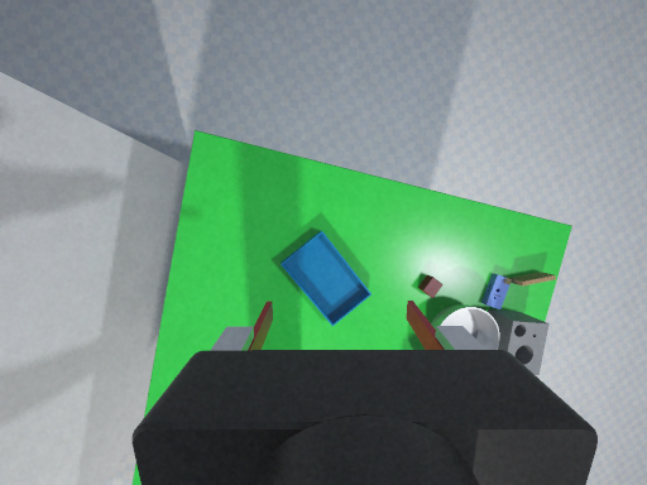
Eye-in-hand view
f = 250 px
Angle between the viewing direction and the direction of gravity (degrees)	9
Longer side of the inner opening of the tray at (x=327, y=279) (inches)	5
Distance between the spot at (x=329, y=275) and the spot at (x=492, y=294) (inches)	12
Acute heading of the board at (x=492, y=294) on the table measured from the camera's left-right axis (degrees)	71
